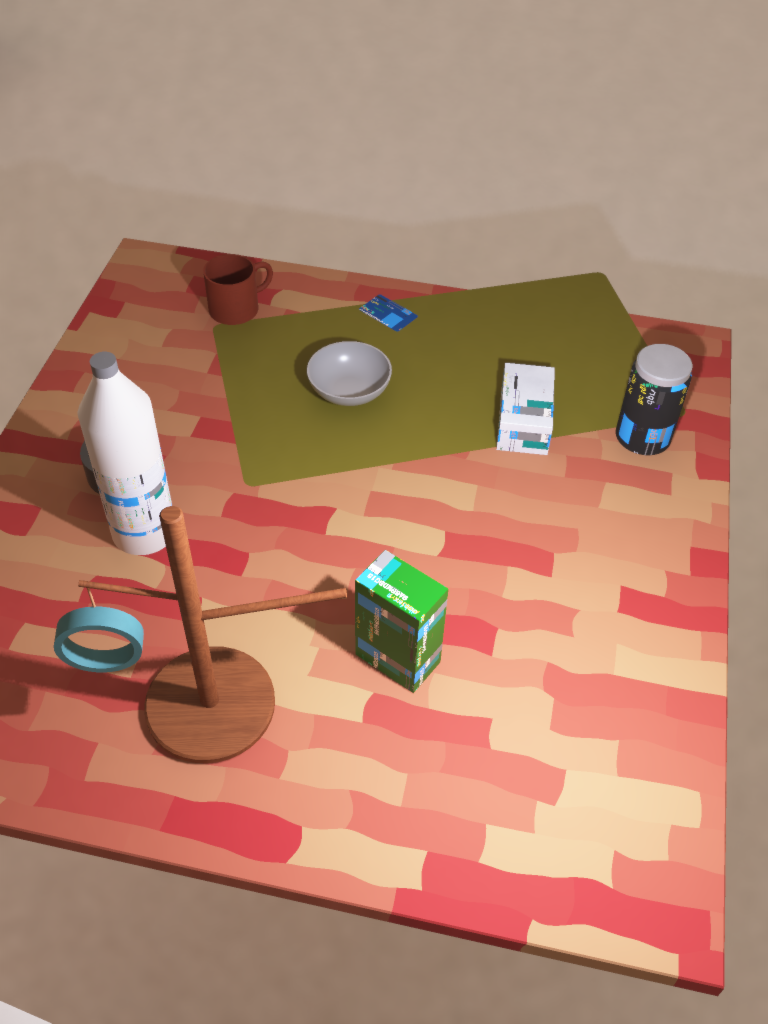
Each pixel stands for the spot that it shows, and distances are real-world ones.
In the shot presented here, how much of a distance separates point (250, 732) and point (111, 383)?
0.440 m

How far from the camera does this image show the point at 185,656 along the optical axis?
133.2 centimetres

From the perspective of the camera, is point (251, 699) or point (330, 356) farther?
point (330, 356)

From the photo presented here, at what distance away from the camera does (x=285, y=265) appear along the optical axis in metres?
1.863

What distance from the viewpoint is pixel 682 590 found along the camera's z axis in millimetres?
1429

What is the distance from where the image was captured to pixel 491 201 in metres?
3.541

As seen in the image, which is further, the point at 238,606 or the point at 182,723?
the point at 182,723

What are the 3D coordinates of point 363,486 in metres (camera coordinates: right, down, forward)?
(-0.029, -0.037, 1.537)

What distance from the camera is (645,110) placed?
3.931 metres

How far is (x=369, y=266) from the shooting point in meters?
3.306

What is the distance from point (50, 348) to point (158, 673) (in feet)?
6.433

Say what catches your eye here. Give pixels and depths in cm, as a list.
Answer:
- bowl (349,373): 168.2 cm
- jar (654,399): 149.4 cm

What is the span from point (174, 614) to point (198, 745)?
7.95 inches

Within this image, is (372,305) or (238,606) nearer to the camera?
(238,606)

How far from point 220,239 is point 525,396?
2.060 meters

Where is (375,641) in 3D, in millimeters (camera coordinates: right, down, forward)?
(-10, 156, 1297)

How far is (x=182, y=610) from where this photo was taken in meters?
1.133

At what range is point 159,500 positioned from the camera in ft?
4.575
